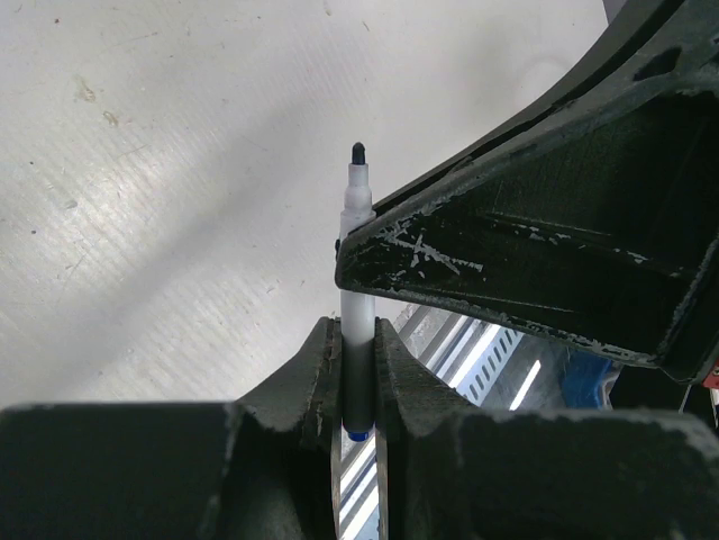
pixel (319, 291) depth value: 0.264 metres
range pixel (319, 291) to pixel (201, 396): 0.087 metres
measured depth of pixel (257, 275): 0.238 metres
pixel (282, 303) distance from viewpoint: 0.248 metres
